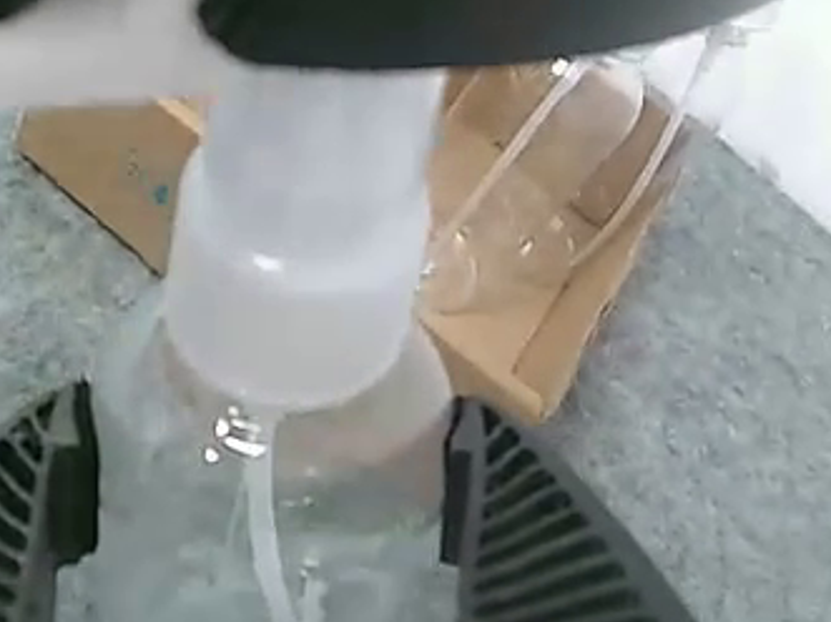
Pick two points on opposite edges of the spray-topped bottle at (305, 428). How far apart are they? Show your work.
Real span ~ 3.8 cm
Opposite edges: (99, 428), (443, 428)
Span in pixels = 443 - 99 = 344 px
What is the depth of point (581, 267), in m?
0.381
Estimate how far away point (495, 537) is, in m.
0.105
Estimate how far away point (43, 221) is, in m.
0.316
